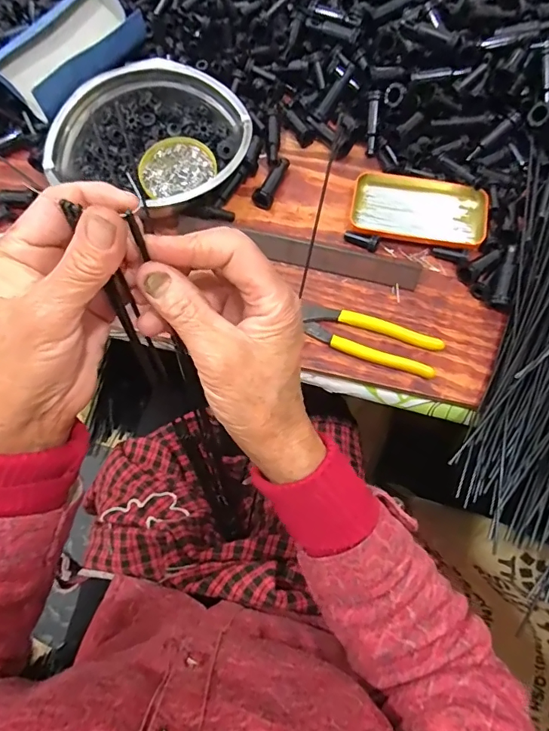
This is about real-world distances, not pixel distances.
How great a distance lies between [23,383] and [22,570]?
0.150 metres

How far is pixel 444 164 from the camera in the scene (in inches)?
21.15

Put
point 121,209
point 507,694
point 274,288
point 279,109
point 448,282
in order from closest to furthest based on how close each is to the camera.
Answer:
point 121,209, point 274,288, point 507,694, point 448,282, point 279,109

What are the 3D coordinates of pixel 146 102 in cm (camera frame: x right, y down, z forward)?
(-14.9, -30.7, 54.7)

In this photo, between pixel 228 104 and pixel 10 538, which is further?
pixel 228 104

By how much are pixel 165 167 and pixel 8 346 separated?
377 millimetres

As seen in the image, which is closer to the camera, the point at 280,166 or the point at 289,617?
the point at 289,617

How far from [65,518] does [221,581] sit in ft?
0.758

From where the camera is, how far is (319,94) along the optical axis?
1.865ft

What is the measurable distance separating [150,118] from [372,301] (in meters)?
0.339

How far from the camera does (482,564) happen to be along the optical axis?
0.662 metres

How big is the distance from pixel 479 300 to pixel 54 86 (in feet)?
1.690

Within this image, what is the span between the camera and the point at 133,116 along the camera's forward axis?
21.51 inches

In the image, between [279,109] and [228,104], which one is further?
[279,109]

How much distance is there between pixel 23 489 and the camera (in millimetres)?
270

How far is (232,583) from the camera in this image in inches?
19.04

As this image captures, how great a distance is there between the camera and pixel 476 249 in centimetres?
50.3

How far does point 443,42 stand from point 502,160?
148 mm

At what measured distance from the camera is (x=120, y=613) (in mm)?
483

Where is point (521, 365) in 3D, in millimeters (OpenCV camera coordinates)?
(233, 0, 445)

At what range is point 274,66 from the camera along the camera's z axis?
572 mm

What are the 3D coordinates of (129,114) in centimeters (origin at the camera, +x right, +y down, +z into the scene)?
(-16.9, -29.2, 54.6)

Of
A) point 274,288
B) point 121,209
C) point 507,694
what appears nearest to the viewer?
point 121,209
